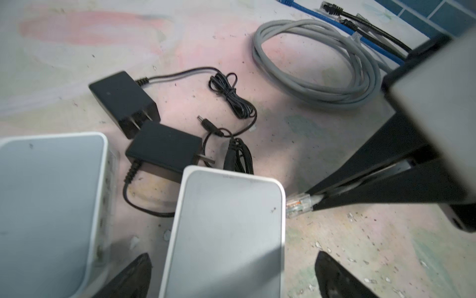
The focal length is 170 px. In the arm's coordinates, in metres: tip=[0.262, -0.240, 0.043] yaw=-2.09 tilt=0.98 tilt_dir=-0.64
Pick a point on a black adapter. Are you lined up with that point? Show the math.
Black adapter: at (131, 108)
Spot straight below the gripper: (229, 259)
Offset right in the image ≈ -0.083 m
Offset up in the image ≈ 0.107 m
Image right, in the arm's axes = (cos(yaw), sin(yaw)) = (cos(-2.09), sin(-2.09)) = (-0.496, -0.868)
Image up, in the arm's axes = (-sin(yaw), cos(yaw)) = (0.868, -0.496)
Move = offset right * image right + offset up * image up = -0.083 * (-0.496, -0.868) + 0.107 * (0.868, -0.496) = (0.134, 0.019) m
New position = tip + move = (0.262, -0.240) + (0.134, 0.019) = (0.396, -0.221) m
Length of the move = sqrt(0.134^2 + 0.019^2) = 0.135 m
Lined up (within 0.02 m)? 0.135 >= 0.02, so no
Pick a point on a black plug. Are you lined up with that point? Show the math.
Black plug: at (209, 126)
Spot straight below the gripper: (229, 259)
Offset right in the image ≈ -0.016 m
Offset up in the image ≈ 0.111 m
Image right, in the arm's axes = (cos(yaw), sin(yaw)) = (cos(-2.09), sin(-2.09)) = (-0.496, -0.868)
Image up, in the arm's axes = (-sin(yaw), cos(yaw)) = (0.868, -0.496)
Move = offset right * image right + offset up * image up = -0.016 * (-0.496, -0.868) + 0.111 * (0.868, -0.496) = (0.104, -0.041) m
New position = tip + move = (0.262, -0.240) + (0.104, -0.041) = (0.366, -0.281) m
Length of the move = sqrt(0.104^2 + (-0.041)^2) = 0.112 m
Lined up (within 0.02 m)? 0.112 >= 0.02, so no
